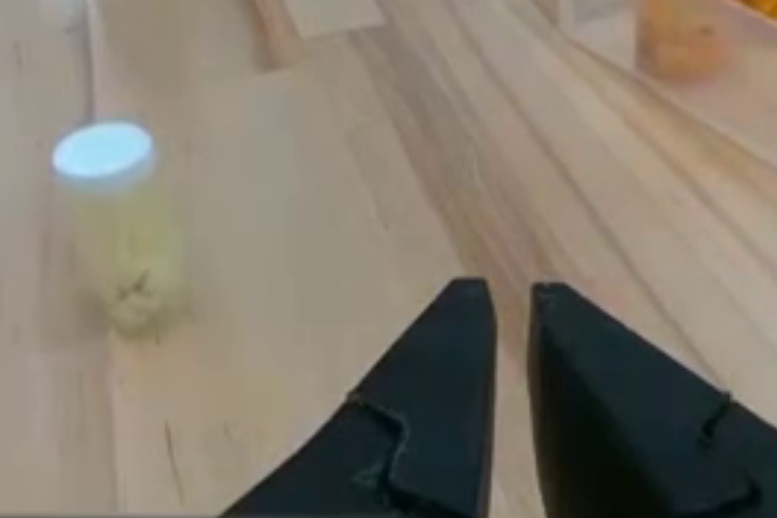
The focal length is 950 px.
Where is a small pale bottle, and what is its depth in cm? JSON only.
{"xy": [113, 181], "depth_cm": 26.2}
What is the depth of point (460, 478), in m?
0.063
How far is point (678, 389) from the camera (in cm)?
7.7
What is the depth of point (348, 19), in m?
0.466
